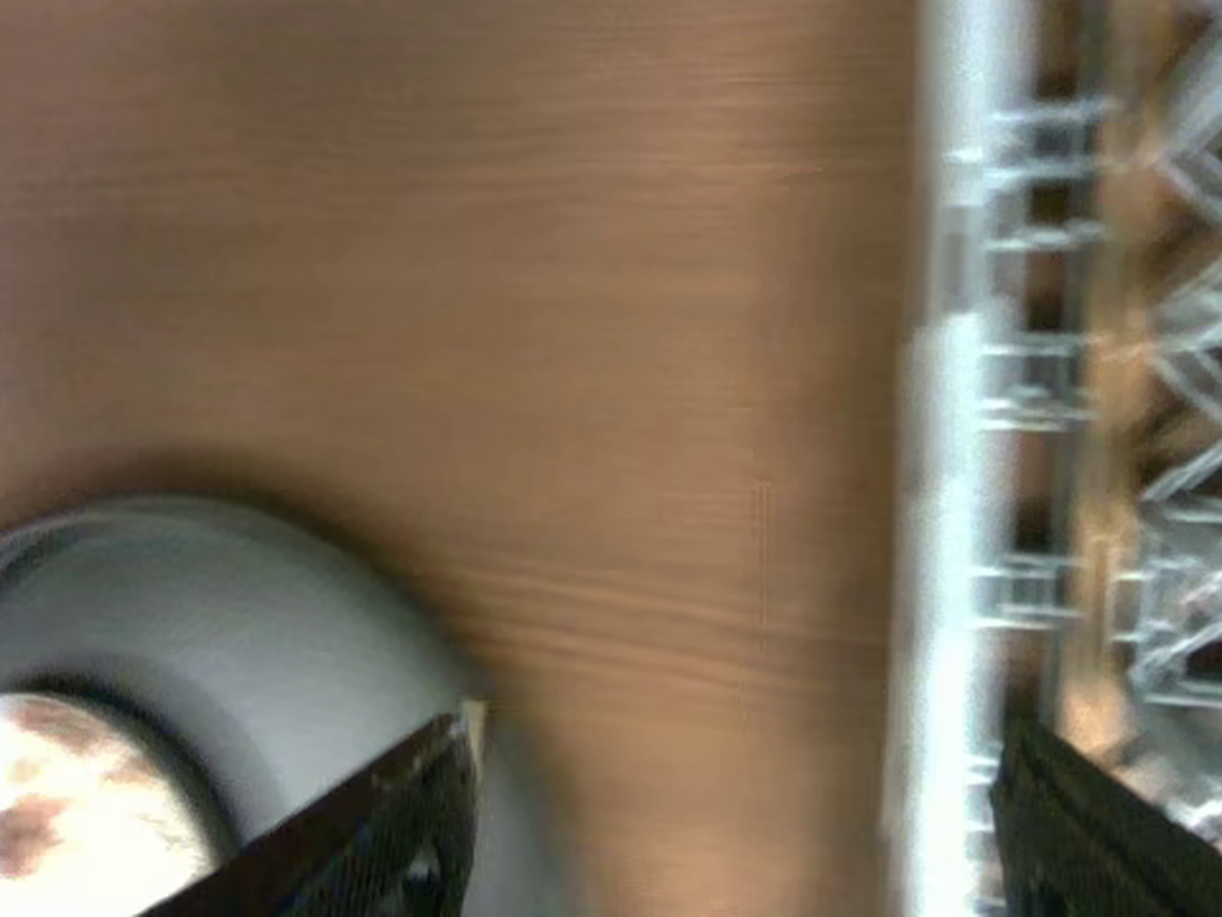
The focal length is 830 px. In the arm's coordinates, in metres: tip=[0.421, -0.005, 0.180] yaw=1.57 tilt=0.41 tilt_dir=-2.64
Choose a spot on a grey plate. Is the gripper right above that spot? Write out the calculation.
Grey plate: pixel (169, 607)
Where the gripper would land: (849, 516)
Gap right in the image ≈ -0.288 m
Gap up in the image ≈ -0.050 m
Image right, in the arm's axes = (cos(yaw), sin(yaw)) = (cos(1.57), sin(1.57)) = (0.001, 1.000)
Image up, in the arm's axes = (-sin(yaw), cos(yaw)) = (-1.000, 0.001)
Move = gap right × image right + gap up × image up = -0.288 × (0.001, 1.000) + (-0.050) × (-1.000, 0.001) = (0.050, -0.288) m
Goal = tip + move = (0.421, -0.005) + (0.050, -0.288) = (0.471, -0.293) m
Distance to move = √(0.050² + (-0.288)²) = 0.292 m
Lined up (within 0.02 m)? 0.292 ≥ 0.02, so no
